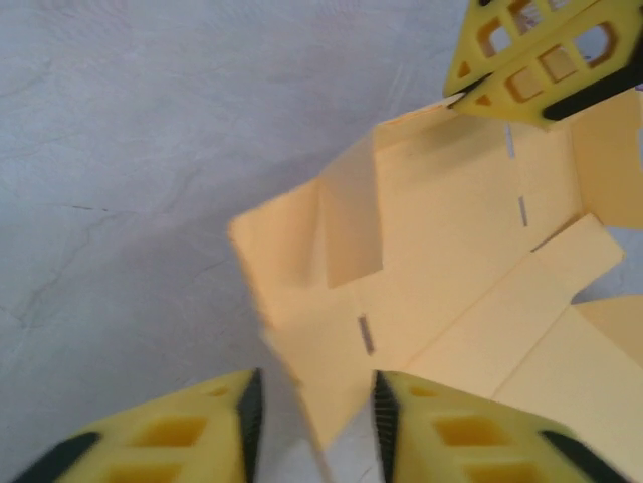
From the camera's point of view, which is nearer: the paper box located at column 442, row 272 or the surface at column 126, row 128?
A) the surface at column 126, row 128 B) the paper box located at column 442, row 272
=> B) the paper box located at column 442, row 272
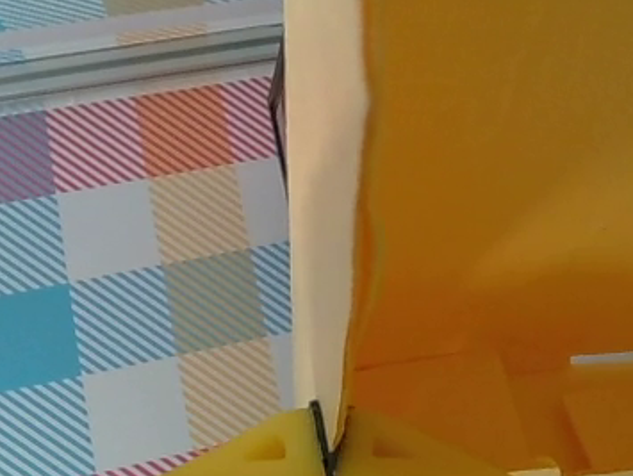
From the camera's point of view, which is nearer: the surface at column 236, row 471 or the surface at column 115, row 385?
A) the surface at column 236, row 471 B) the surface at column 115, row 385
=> A) the surface at column 236, row 471
